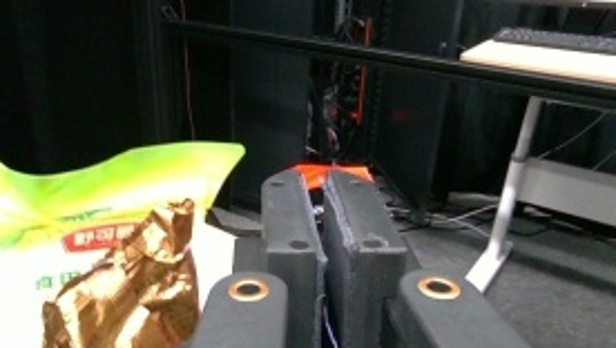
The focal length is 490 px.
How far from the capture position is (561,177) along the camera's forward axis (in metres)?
1.518

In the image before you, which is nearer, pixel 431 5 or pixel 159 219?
pixel 159 219

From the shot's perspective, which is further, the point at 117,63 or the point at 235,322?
the point at 117,63

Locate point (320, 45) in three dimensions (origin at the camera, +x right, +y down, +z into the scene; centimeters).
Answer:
(2.6, -29.9, 113.9)

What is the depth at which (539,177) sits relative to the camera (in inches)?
60.77

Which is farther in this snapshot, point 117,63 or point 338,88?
point 338,88

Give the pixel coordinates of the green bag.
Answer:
(101, 197)

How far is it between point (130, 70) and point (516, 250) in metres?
1.439

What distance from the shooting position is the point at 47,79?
120.7cm

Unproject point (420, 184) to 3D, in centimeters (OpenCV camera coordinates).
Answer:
(39.8, 3.7, 177.1)

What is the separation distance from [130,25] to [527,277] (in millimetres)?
1467

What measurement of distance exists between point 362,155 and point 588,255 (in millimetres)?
907

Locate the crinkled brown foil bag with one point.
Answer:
(121,297)

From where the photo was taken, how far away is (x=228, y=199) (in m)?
1.856

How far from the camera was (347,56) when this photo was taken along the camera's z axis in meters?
1.110

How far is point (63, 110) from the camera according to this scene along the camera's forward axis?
4.156ft

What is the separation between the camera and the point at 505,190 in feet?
5.126

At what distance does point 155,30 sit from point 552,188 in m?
1.269

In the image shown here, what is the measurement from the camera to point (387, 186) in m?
2.030
